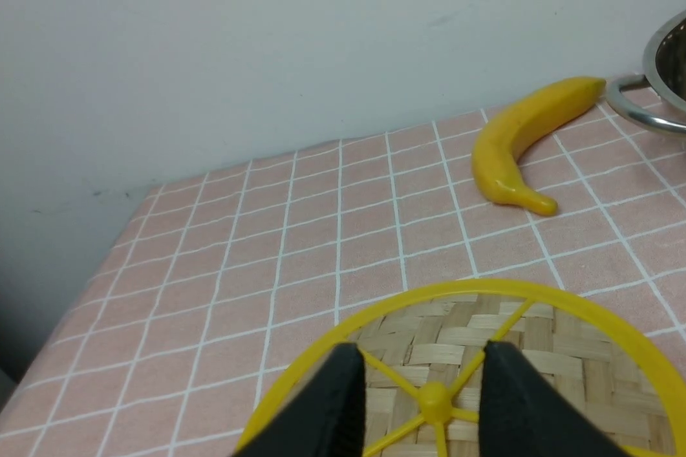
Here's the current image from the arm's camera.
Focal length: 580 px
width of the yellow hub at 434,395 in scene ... 1.5 centimetres
